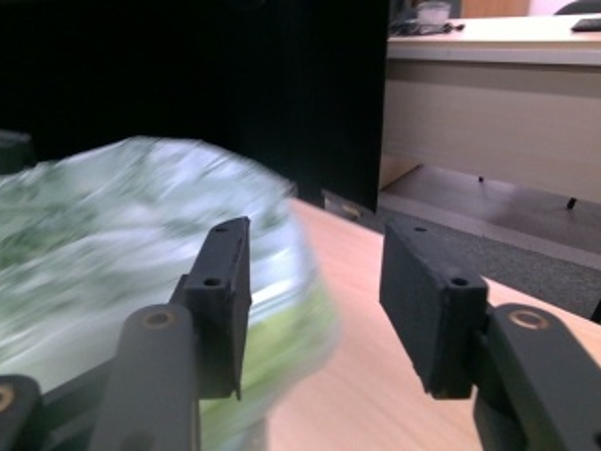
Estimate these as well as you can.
Looking at the spot at pixel (354, 235) and the spot at pixel (579, 318), the one further back is the spot at pixel (354, 235).
The spot at pixel (367, 141) sits 5.0 ft from the camera.
The estimated depth of the spot at pixel (372, 155) from the camera is 5.0 ft.
The camera sees the spot at pixel (564, 21) at a depth of 5.1 ft.
